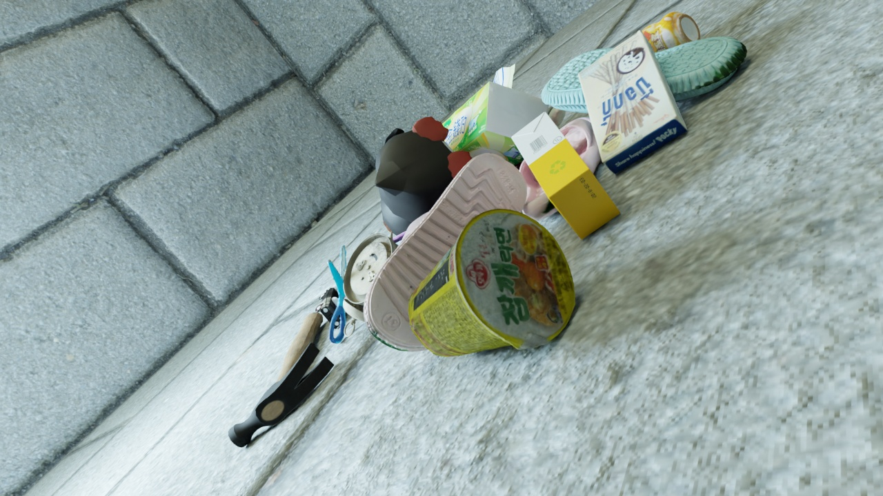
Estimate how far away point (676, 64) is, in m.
0.710
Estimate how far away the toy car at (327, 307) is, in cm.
95.6
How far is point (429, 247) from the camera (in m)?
0.582
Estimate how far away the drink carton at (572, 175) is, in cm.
57.7
